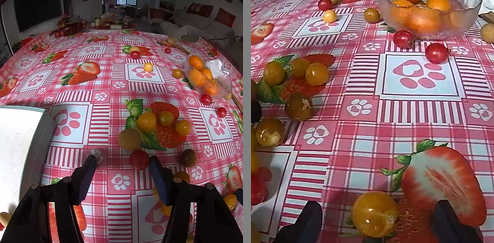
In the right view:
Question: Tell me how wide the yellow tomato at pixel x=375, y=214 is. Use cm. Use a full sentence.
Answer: To fit around the yellow tomato at pixel x=375, y=214, the fingers should spread 2.4 centimetres.

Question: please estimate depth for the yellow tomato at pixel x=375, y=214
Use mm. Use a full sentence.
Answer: The camera is separated from the yellow tomato at pixel x=375, y=214 by 109 millimetres.

